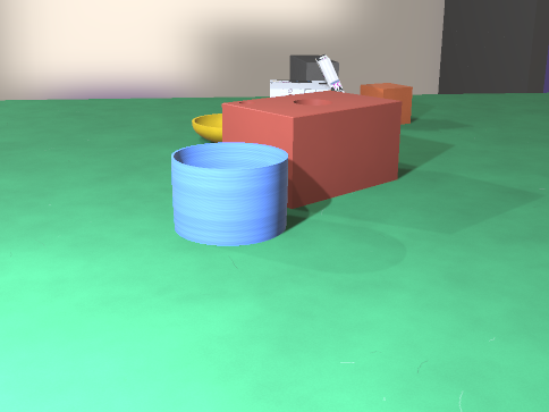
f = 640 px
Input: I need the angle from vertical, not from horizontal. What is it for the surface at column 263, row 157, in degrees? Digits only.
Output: 0
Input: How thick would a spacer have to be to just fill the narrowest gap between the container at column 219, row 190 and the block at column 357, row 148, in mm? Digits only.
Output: 19
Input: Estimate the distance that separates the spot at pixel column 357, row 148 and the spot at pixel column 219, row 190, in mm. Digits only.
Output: 173
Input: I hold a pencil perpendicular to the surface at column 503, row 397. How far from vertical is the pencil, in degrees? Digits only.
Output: 0
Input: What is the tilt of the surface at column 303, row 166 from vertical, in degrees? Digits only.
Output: 0
